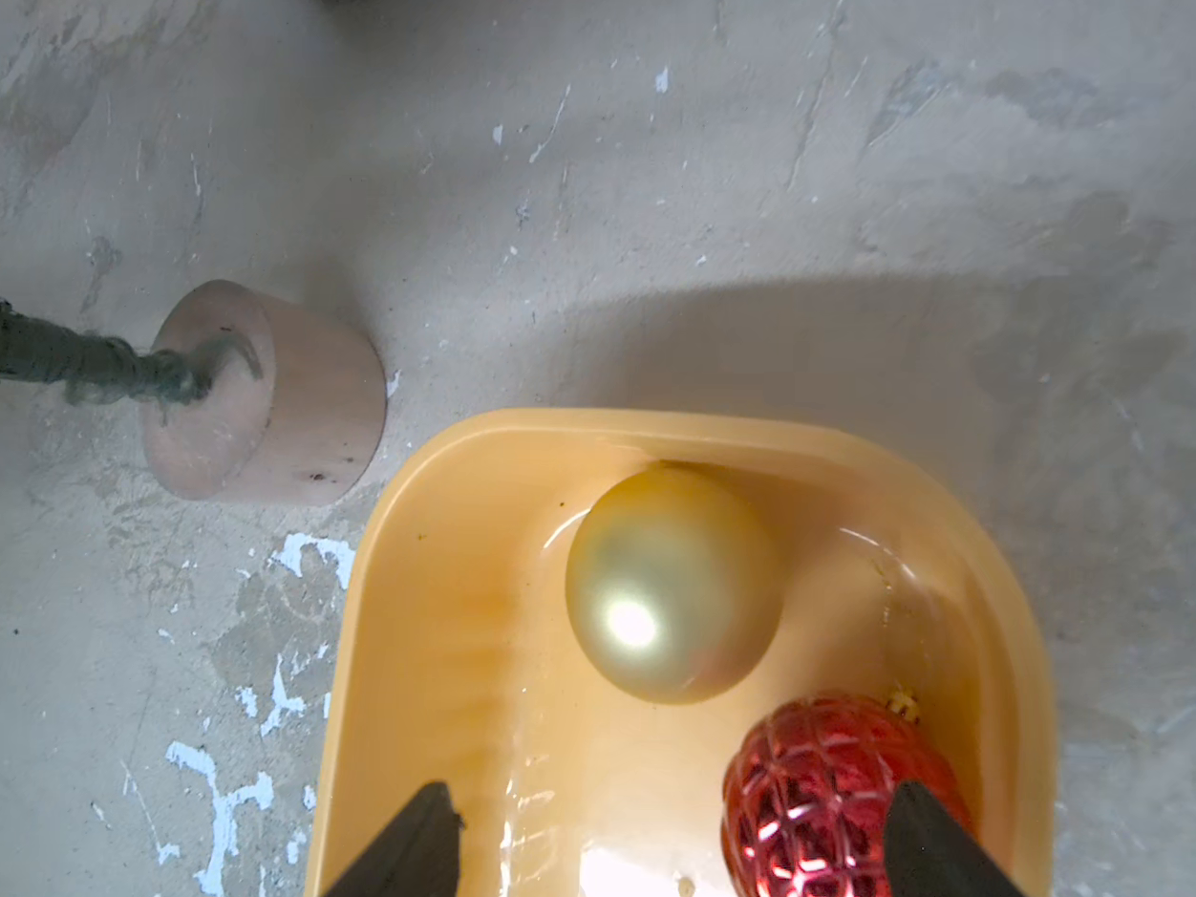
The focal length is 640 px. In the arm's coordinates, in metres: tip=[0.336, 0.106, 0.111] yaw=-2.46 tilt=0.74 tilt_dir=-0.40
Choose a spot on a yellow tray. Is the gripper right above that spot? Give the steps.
Yellow tray: pixel (429, 677)
Going straight down, the gripper lands at: (769, 736)
Gap right in the image ~ -0.098 m
Gap up in the image ~ 0.006 m
Image right, in the arm's axes = (cos(yaw), sin(yaw)) = (cos(-2.46), sin(-2.46)) = (-0.777, -0.630)
Image up, in the arm's axes = (-sin(yaw), cos(yaw)) = (0.630, -0.777)
Move = gap right * image right + gap up * image up = -0.098 * (-0.777, -0.630) + 0.006 * (0.630, -0.777) = (0.080, 0.057) m
New position = tip + move = (0.336, 0.106) + (0.080, 0.057) = (0.416, 0.163) m
Distance to move = sqrt(0.080**2 + 0.057**2) = 0.098 m
Lined up (within 0.02 m)? 0.098 >= 0.02, so no
